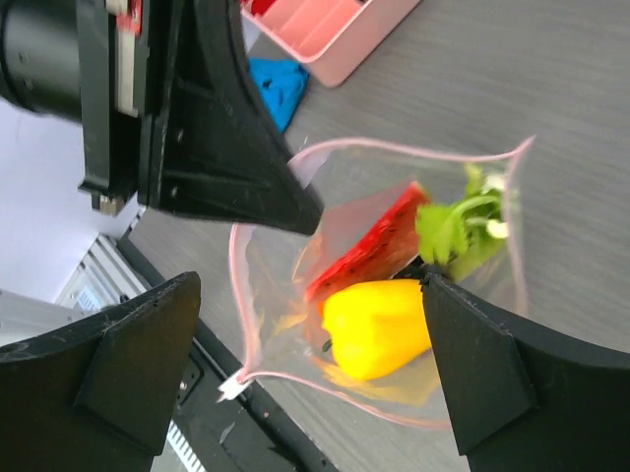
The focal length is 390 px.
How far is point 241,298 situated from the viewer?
208 mm

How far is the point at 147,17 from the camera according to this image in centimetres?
12.0

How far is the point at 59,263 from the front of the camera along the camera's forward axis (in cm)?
77.0

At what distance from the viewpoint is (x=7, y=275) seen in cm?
71.1

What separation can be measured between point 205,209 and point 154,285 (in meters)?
0.57

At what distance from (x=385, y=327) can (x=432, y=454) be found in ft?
0.76

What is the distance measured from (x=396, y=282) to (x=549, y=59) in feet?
1.28

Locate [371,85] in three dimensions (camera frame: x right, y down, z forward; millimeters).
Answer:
(85, -231, 590)

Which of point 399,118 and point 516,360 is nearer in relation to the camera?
point 516,360

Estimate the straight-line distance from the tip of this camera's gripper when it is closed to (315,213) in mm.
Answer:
58

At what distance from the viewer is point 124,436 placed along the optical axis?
3.62 inches

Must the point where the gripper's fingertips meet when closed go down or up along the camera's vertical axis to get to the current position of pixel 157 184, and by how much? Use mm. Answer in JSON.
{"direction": "up", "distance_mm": 41}

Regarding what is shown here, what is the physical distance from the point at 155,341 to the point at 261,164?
0.10 meters

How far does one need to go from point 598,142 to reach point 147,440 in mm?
513

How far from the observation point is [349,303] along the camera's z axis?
29.0cm

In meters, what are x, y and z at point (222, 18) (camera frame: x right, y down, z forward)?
(-0.035, -0.081, 0.142)

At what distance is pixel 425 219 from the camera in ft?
0.87

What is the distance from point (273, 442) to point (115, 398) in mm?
484

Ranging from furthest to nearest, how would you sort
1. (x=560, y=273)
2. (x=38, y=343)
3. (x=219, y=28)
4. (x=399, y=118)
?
1. (x=399, y=118)
2. (x=560, y=273)
3. (x=219, y=28)
4. (x=38, y=343)

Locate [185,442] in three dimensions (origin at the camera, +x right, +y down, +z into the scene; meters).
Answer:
(-0.194, 0.307, 0.565)

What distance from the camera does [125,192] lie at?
6.55 inches

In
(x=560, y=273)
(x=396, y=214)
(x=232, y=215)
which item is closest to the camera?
(x=232, y=215)

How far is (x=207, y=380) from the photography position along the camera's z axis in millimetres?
578

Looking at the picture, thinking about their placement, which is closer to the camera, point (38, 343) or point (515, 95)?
point (38, 343)

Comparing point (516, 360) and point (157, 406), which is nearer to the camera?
point (516, 360)

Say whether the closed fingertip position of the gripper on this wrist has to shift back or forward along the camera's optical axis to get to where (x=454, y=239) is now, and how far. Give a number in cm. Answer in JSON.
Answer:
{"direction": "forward", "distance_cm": 10.0}

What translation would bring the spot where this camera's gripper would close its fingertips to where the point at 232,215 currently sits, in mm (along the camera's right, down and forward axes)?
(-39, -28, 44)
